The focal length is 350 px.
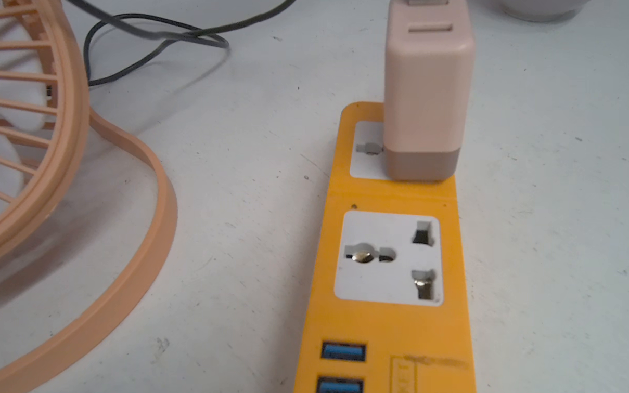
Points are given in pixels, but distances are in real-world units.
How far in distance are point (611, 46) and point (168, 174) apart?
323 mm

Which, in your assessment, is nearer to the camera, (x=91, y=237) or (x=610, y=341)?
(x=610, y=341)

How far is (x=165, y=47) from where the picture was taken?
277 millimetres

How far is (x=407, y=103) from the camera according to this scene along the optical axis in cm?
11.8

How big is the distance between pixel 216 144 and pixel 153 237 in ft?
0.235

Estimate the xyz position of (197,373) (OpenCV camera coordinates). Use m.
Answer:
(-0.043, 0.062, 0.126)

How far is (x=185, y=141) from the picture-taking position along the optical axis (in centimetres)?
20.8

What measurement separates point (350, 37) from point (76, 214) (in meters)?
0.217

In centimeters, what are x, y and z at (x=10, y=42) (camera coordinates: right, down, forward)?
(-11.4, -5.4, 14.1)

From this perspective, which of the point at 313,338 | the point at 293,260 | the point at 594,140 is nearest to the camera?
the point at 313,338

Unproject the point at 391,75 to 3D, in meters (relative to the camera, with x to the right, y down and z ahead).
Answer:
(0.025, -0.036, 0.116)

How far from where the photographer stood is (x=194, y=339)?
13.5 cm

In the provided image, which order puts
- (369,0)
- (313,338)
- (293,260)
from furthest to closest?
(369,0) → (293,260) → (313,338)

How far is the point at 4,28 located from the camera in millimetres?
149

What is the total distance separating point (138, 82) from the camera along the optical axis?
24.9 cm

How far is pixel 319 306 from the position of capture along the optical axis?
105mm

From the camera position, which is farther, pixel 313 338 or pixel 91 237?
pixel 91 237

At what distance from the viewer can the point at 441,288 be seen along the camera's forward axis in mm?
106

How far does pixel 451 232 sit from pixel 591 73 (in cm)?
20.8

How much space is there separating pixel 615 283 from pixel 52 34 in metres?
0.240

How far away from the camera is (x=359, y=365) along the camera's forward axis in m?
0.093

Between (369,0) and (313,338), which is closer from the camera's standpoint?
(313,338)

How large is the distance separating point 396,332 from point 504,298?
0.068 meters
